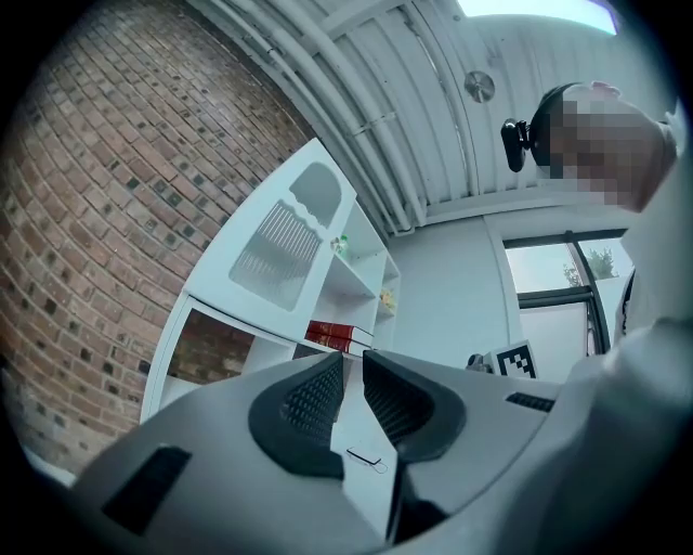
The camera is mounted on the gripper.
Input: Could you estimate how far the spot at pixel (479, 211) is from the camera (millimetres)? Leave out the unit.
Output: 1325
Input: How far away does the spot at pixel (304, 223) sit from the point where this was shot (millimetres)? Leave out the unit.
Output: 462
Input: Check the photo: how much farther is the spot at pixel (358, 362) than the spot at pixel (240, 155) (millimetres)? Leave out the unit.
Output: 404
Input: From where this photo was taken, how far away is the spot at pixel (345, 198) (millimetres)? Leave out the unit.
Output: 634
